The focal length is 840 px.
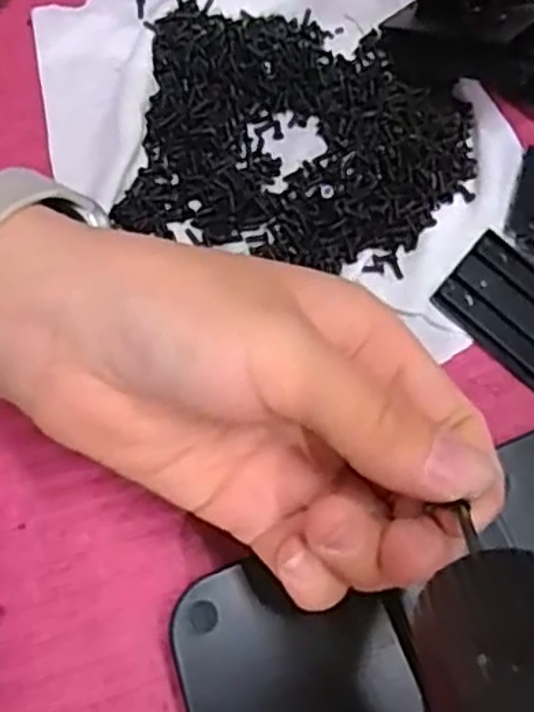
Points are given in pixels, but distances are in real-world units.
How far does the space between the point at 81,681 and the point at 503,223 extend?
20.0cm

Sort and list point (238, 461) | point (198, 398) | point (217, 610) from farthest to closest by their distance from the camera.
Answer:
point (217, 610)
point (238, 461)
point (198, 398)

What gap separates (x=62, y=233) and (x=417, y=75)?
15.7 centimetres

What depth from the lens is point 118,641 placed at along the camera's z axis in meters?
0.264

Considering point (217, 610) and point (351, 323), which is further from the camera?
point (217, 610)

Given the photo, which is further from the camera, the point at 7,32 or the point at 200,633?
the point at 7,32

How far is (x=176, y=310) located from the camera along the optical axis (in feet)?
0.633

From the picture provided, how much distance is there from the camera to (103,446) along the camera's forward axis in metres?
0.218

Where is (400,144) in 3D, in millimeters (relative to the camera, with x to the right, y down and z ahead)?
(49, -77, 297)

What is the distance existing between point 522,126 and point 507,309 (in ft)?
0.245

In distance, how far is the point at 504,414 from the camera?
28.9 centimetres

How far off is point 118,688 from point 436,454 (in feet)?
0.410

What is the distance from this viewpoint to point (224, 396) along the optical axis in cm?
19.8

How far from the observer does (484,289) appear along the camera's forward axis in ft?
0.958

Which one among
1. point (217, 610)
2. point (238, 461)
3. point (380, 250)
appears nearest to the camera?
point (238, 461)

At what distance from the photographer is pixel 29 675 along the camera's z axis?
26.0 cm

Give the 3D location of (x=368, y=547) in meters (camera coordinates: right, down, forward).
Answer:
(0.023, 0.042, 0.203)

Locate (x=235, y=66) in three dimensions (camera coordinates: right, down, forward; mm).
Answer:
(-11, -108, 298)

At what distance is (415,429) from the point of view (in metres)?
0.200

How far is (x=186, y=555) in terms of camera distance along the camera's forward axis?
271mm

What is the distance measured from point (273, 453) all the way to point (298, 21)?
0.176 metres

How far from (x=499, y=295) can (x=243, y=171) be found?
0.099m

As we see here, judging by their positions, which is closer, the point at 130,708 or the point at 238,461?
the point at 238,461
